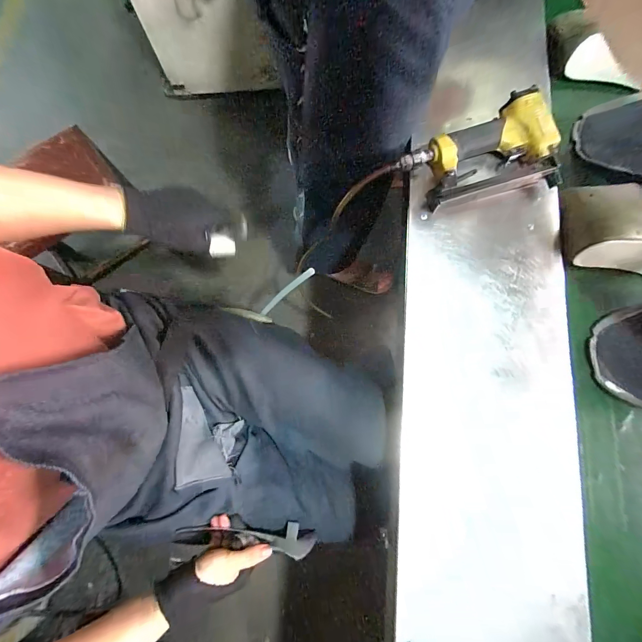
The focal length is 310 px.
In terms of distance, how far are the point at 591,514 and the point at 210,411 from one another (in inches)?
20.65

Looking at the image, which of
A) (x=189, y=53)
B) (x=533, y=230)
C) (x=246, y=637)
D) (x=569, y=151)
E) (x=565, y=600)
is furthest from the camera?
(x=189, y=53)

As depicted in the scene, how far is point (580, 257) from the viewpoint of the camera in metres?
0.445

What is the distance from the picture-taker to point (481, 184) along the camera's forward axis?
1.442 feet

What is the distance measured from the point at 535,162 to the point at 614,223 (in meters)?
0.142

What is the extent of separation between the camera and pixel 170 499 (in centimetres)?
42.3

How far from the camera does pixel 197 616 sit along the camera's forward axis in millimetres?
1025

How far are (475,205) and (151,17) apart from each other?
1.234m

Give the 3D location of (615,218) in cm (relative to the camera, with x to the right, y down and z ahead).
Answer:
(41.8, -14.5, 44.2)

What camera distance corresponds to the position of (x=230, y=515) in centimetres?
45.4

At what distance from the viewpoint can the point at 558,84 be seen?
0.550 m

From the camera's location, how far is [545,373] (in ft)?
1.335

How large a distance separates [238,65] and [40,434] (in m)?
1.312

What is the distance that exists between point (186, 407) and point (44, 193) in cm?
30.1

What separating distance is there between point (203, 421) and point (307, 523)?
8.83 inches

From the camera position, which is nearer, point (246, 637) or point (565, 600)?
point (565, 600)

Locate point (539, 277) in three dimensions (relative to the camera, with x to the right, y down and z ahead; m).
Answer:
(0.305, -0.061, 0.434)

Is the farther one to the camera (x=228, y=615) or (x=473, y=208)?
(x=228, y=615)

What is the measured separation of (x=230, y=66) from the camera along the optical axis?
111.4cm

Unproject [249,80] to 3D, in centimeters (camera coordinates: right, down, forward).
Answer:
(-26.5, -88.6, 114.9)

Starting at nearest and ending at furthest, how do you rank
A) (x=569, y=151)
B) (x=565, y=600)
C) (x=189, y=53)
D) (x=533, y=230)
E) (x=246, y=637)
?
(x=565, y=600) < (x=533, y=230) < (x=569, y=151) < (x=246, y=637) < (x=189, y=53)

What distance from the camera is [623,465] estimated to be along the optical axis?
41.8 centimetres
